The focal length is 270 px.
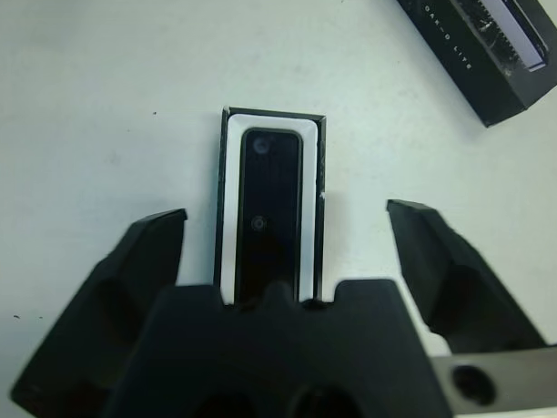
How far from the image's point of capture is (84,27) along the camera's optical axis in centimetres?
14.6

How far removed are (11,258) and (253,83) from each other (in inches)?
5.93

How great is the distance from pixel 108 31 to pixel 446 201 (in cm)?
20.8

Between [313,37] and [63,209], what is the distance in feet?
0.530

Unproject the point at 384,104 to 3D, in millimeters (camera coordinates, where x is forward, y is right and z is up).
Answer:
(158, 61, 61)

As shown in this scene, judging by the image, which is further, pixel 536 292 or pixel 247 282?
pixel 536 292

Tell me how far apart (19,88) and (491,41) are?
0.246m

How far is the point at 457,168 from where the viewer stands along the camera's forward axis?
15.8cm

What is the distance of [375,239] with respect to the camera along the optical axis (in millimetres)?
149

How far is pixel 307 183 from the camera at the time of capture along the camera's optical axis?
0.417 feet

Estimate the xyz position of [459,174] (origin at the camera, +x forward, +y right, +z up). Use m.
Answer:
(0.158, 0.107, 0.020)

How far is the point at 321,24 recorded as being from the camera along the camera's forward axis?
0.159 m

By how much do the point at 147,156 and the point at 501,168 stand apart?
204mm

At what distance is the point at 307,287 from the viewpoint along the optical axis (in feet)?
0.400

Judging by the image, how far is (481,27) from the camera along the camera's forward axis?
0.460 ft

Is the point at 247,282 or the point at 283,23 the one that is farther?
the point at 283,23

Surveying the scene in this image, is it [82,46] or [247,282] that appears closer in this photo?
[247,282]

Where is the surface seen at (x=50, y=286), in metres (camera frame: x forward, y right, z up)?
(0.131, -0.111, -0.038)

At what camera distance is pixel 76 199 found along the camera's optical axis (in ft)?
0.449

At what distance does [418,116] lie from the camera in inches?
6.27

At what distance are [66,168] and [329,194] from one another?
0.135 m
